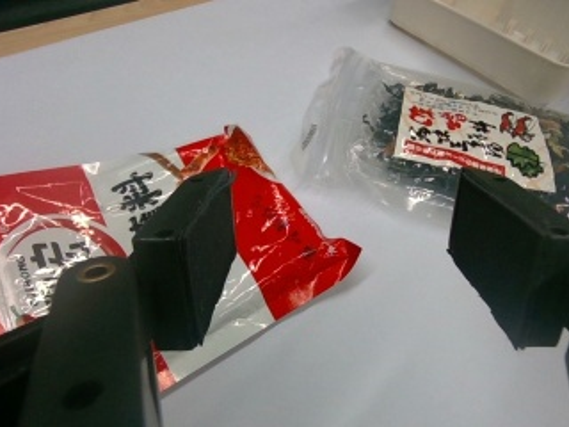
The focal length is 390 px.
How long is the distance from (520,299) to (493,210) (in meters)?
0.021

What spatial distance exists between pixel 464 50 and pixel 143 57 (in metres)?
0.322

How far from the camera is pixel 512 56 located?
35.5 centimetres

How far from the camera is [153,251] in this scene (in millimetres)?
75

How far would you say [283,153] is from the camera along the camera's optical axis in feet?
0.987

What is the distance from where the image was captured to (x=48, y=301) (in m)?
0.206

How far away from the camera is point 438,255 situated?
0.253 meters

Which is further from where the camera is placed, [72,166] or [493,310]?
[72,166]

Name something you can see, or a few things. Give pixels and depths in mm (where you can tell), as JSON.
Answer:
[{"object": "tray", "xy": [520, 36]}, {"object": "red packet", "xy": [34, 241], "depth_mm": 223}]

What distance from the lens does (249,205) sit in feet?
0.804

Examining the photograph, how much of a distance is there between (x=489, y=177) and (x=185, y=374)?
0.553 ft

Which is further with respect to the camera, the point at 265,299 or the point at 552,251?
the point at 265,299

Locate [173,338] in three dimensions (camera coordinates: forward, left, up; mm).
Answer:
(81, 23, -26)

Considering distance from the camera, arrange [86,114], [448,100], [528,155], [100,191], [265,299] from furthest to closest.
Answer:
[448,100] > [86,114] > [528,155] > [100,191] > [265,299]

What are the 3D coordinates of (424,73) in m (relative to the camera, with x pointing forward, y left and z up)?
(0.366, -0.137, 0.137)

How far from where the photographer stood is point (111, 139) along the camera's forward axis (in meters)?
0.296

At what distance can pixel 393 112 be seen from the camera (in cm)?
31.6

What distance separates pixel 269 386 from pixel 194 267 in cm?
14.0
